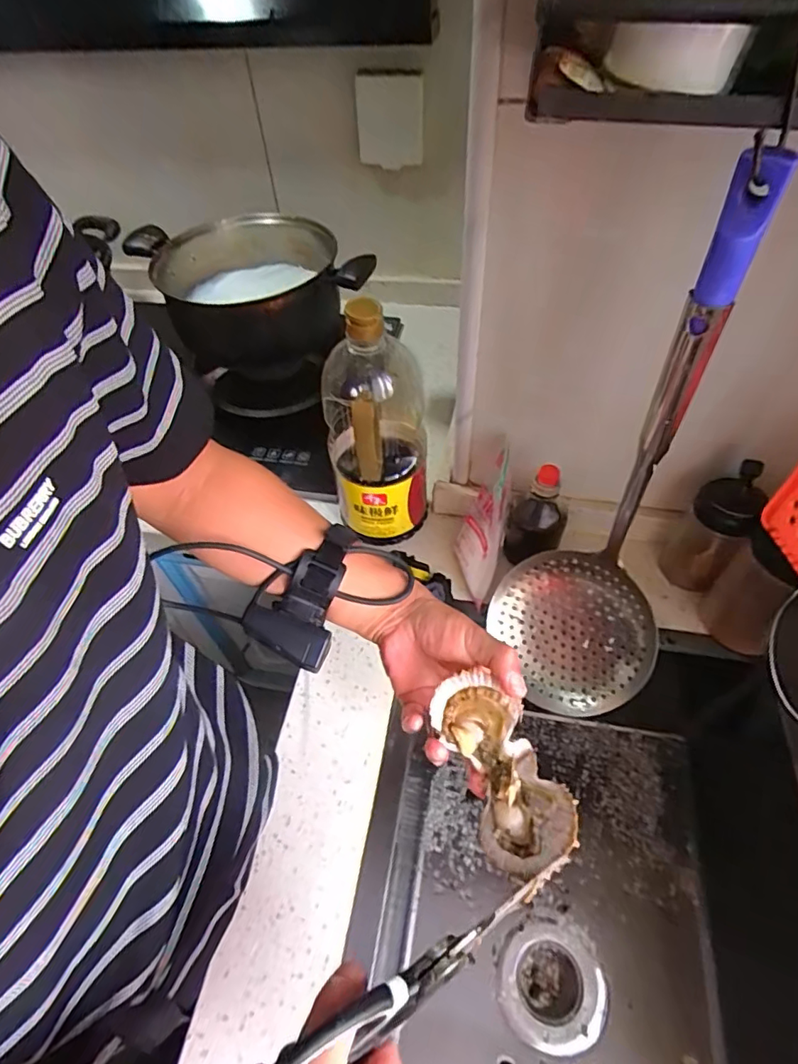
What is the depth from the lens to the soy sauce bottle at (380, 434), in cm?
56.8
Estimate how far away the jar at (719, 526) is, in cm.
56.6
